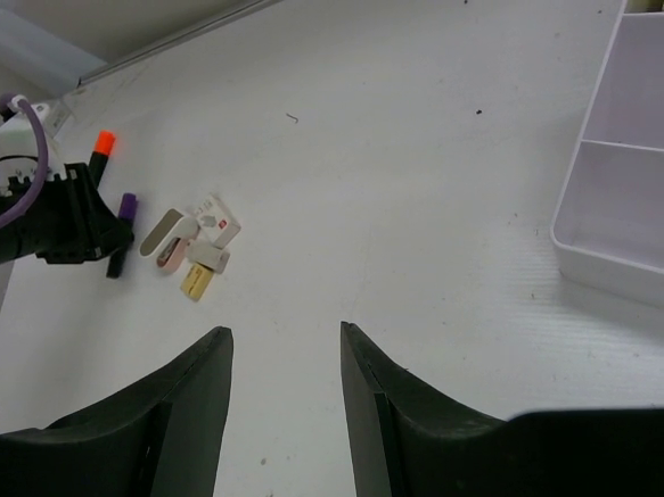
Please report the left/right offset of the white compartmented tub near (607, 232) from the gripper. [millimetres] Right 194 millimetres.
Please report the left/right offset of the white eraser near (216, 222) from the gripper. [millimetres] Left 78 millimetres.
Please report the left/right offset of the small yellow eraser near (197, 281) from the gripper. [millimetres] Left 97 millimetres.
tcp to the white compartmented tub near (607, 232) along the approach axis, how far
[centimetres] Approximately 11.5 centimetres.
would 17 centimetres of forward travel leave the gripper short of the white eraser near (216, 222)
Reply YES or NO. YES.
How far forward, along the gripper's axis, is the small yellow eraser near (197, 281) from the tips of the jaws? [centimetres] Approximately 20.2 centimetres.
